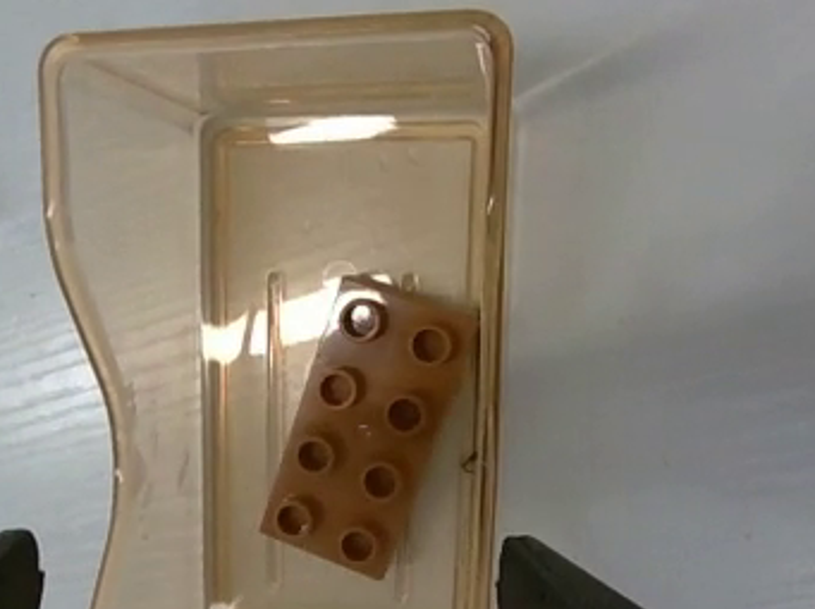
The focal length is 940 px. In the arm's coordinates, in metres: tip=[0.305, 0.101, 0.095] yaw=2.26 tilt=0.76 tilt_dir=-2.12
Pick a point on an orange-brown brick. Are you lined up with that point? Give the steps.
Orange-brown brick: at (369, 428)
Spot straight below the gripper: (363, 479)
Gap right in the picture ~ 0.000 m
Gap up in the picture ~ 0.011 m
Picture right, in the arm's axes = (cos(yaw), sin(yaw)) = (cos(2.26), sin(2.26)) = (-0.636, 0.772)
Picture up, in the arm's axes = (-sin(yaw), cos(yaw)) = (-0.772, -0.636)
Move = gap right * picture right + gap up * picture up = 0.000 * (-0.636, 0.772) + 0.011 * (-0.772, -0.636) = (-0.008, -0.007) m
Target = tip + move = (0.305, 0.101) + (-0.008, -0.007) = (0.297, 0.094) m
Length of the move = sqrt((-0.008)**2 + (-0.007)**2) = 0.011 m
Lined up (within 0.02 m)? 0.011 < 0.02, so yes
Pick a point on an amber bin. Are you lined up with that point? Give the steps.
Amber bin: at (142, 588)
Spot straight below the gripper: (363, 479)
Gap right in the picture ~ -0.063 m
Gap up in the picture ~ -0.037 m
Picture right, in the arm's axes = (cos(yaw), sin(yaw)) = (cos(2.26), sin(2.26)) = (-0.636, 0.772)
Picture up, in the arm's axes = (-sin(yaw), cos(yaw)) = (-0.772, -0.636)
Move = gap right * picture right + gap up * picture up = -0.063 * (-0.636, 0.772) + (-0.037) * (-0.772, -0.636) = (0.069, -0.025) m
Target = tip + move = (0.305, 0.101) + (0.069, -0.025) = (0.374, 0.076) m
Length of the move = sqrt(0.069**2 + (-0.025)**2) = 0.073 m
Lined up (within 0.02 m)? 0.073 >= 0.02, so no
